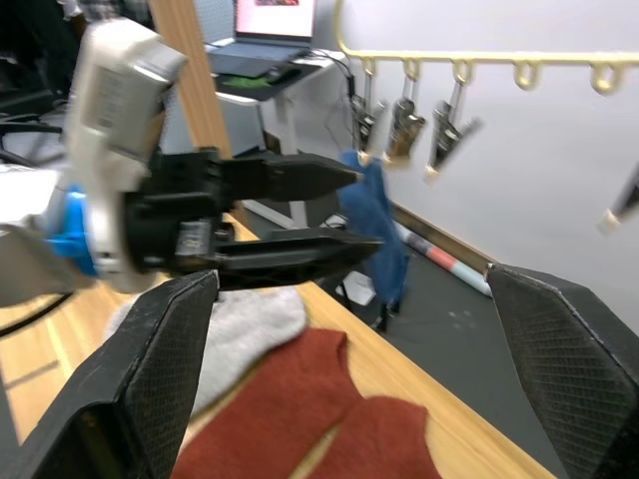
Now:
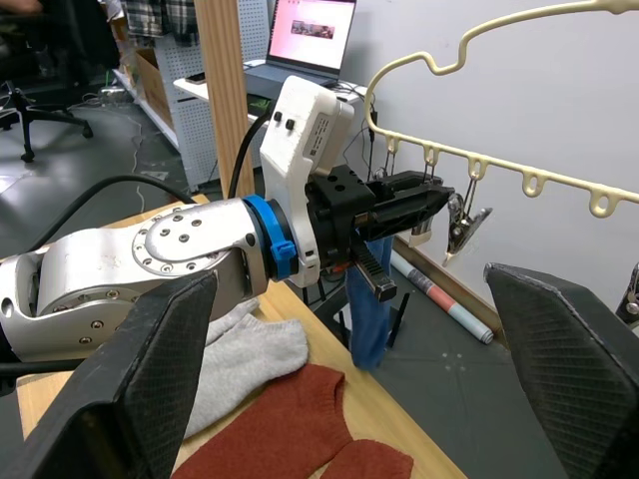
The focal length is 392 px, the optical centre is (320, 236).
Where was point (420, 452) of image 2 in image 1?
[434, 401]
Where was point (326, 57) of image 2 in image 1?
[296, 25]
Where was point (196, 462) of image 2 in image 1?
[201, 440]
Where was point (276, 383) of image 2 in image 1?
[276, 351]
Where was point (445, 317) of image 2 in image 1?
[448, 277]
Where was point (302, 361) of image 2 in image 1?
[300, 326]
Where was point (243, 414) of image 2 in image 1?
[245, 386]
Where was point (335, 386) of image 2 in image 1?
[338, 347]
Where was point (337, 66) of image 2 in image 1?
[308, 33]
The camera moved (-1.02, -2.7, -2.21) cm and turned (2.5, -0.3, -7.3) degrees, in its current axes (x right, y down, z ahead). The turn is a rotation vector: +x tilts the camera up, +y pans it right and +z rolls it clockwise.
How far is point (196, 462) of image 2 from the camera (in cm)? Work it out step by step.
Match in image 1: (201, 440)
Lens distortion: small
With the camera's turn undone = (201, 440) rotated by (-2.5, 0.3, 7.3) degrees = (174, 445)
Shift in x = 174 - 196 = -22 px
Pixels from centre = 174 - 320 = -146 px
Depth = (focal length × move right - pixels from centre × move ahead) / shift = (392 × (-1.02) - (-146) × (-2.21)) / (-22) = (-399.84 - 322.66) / (-22) = -722.5 / (-22) = 32.8 cm
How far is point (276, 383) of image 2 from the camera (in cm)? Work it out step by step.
Match in image 1: (276, 351)
Lens distortion: small
With the camera's turn undone = (276, 351) rotated by (-2.5, 0.3, 7.3) degrees = (262, 363)
Shift in y = 363 - 383 = -20 px
Pixels from centre = 363 - 236 = 127 px
Depth = (focal length × move down - pixels from centre × move ahead) / shift = (392 × (-2.7) - 127 × (-2.21)) / (-20) = (-1058.4 - (-280.67)) / (-20) = -777.73 / (-20) = 38.9 cm
